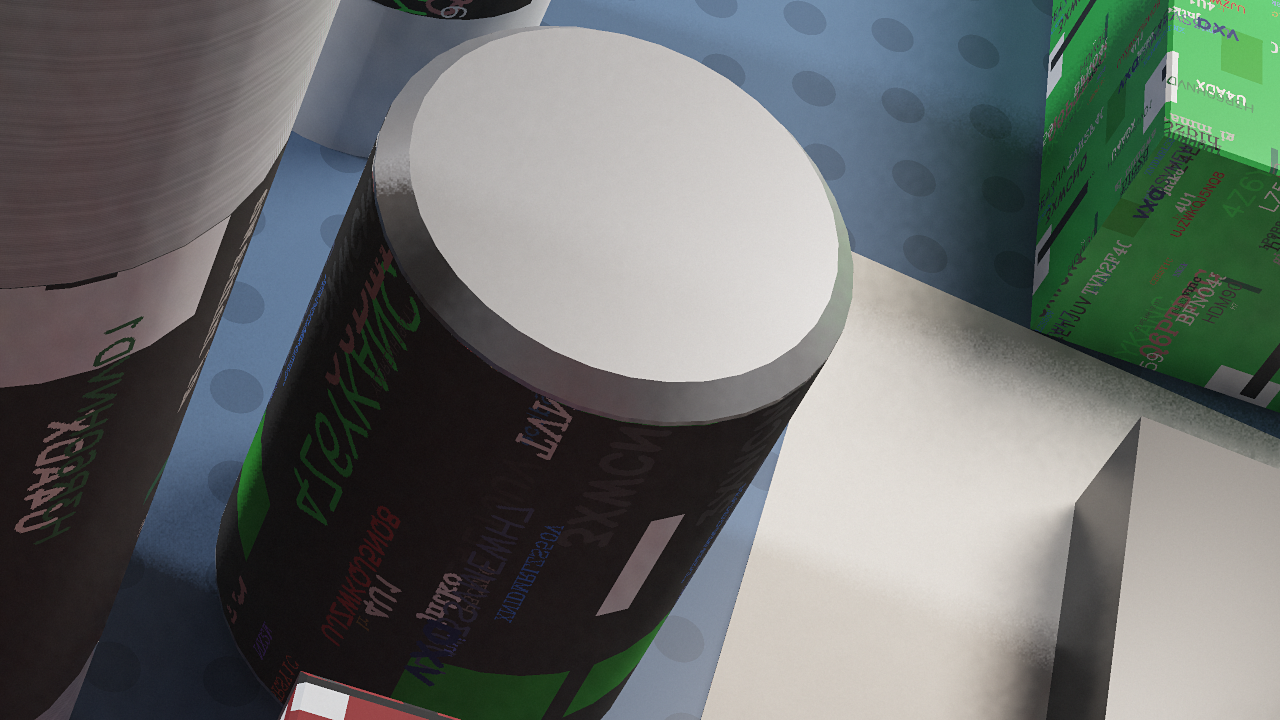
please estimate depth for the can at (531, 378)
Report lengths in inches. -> Around 17 inches.
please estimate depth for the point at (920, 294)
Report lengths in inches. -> Around 25 inches.
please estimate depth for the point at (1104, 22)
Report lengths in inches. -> Around 26 inches.
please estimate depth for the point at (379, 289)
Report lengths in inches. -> Around 18 inches.
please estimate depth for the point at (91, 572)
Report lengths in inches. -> Around 17 inches.
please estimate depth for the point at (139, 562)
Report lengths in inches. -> Around 21 inches.
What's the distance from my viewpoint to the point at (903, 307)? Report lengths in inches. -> Looks like 25 inches.
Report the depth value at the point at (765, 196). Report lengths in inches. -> I'd say 19 inches.
